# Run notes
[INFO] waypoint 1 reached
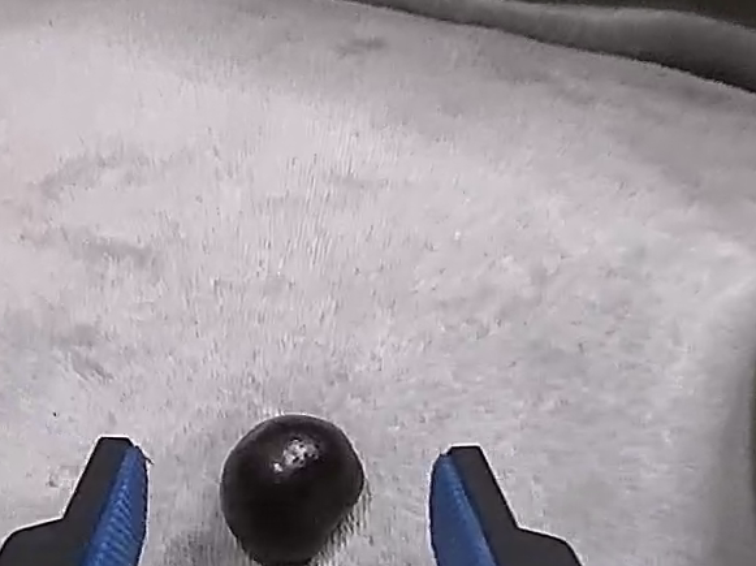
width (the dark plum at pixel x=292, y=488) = 0.027 meters.
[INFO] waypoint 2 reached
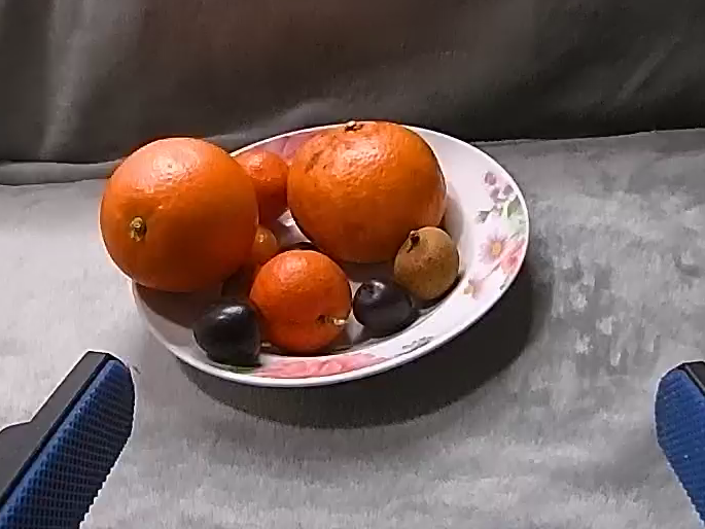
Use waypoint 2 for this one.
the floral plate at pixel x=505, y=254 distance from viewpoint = 0.256 meters.
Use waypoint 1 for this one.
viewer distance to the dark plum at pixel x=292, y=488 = 0.132 meters.
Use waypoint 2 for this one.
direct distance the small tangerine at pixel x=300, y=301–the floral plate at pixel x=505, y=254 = 0.085 meters.
